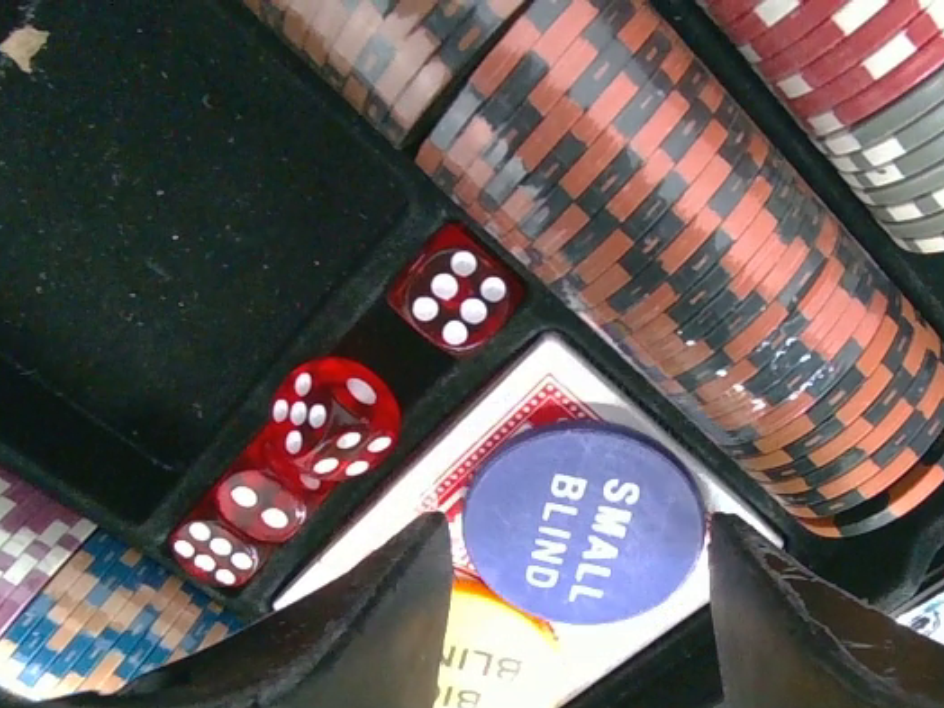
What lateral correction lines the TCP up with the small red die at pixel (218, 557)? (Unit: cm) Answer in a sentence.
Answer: Centering the tool tip on the small red die at pixel (218, 557) calls for a sideways translation of 7.4 cm left.
